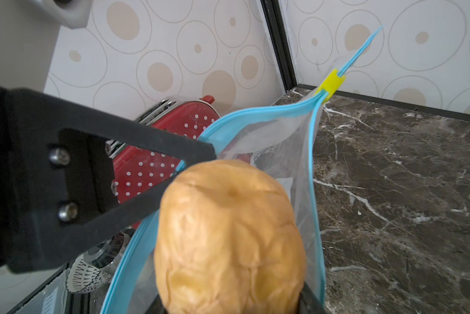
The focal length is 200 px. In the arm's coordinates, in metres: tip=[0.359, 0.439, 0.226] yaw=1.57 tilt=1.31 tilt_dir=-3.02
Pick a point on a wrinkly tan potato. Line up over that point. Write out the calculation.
Wrinkly tan potato: pixel (228, 246)
Going straight down, the gripper lands at: (236, 290)
Gap right in the image: about 0.016 m (measured in the arm's xy plane; from this camera angle, the point appears left of the landing spot)
Gap up in the image: about -0.004 m
Image right, in the arm's axes = (cos(yaw), sin(yaw)) = (cos(1.57), sin(1.57)) = (0.001, 1.000)
Image up, in the arm's axes = (-sin(yaw), cos(yaw)) = (-1.000, 0.001)
Move = gap right * image right + gap up * image up = 0.016 * (0.001, 1.000) + (-0.004) * (-1.000, 0.001) = (0.004, 0.016) m
Target = tip + move = (0.359, 0.439) + (0.004, 0.016) = (0.363, 0.455) m
Length of the move = sqrt(0.004^2 + 0.016^2) = 0.016 m
Lined up before moving (within 0.02 m)? 0.016 < 0.02, so yes
